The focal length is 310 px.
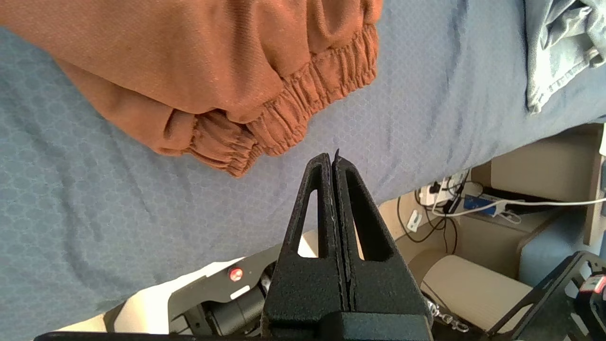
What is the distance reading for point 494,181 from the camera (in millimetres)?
1226

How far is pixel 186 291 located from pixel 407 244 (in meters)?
0.90

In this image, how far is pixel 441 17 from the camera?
0.994ft

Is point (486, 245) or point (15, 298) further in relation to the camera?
point (486, 245)

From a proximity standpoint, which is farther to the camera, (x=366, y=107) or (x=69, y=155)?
(x=366, y=107)

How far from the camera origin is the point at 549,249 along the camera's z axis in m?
1.07

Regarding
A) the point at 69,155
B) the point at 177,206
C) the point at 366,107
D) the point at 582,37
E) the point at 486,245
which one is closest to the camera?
the point at 69,155

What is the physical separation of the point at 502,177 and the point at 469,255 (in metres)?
0.36

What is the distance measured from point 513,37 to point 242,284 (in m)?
0.64

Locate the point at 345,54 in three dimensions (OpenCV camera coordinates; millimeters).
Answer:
(26, -73, 186)

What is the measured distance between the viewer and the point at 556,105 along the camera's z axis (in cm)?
51.6

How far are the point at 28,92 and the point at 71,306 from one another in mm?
136

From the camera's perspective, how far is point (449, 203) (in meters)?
1.30

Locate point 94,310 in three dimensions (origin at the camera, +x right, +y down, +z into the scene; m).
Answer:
(-0.148, 0.097, 0.218)

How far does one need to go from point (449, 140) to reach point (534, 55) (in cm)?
19.0

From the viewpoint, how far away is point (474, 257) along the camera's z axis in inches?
51.38

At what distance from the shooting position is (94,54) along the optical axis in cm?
13.1

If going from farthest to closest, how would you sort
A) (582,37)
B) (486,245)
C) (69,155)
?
(486,245), (582,37), (69,155)

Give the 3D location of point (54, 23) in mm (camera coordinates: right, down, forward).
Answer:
(-100, -61, 124)

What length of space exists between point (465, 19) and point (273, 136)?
27.3cm

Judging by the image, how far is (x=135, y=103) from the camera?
6.28 inches

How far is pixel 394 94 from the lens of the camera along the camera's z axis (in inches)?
11.39

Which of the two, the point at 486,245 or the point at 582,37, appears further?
the point at 486,245
